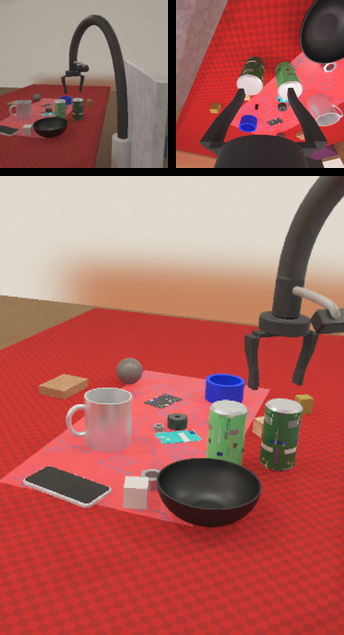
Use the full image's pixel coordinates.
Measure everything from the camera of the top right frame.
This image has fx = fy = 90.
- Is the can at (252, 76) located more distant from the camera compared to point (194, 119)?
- No.
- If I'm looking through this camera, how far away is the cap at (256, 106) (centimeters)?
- Looks like 44.1 cm.
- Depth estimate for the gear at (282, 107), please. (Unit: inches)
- It's roughly 16.5 in from the lens.
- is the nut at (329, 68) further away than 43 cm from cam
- No.
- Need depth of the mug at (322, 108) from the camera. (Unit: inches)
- The camera is 13.1 in from the mug at (322, 108).
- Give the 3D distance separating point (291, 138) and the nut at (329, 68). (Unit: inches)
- roughly 22.5 in
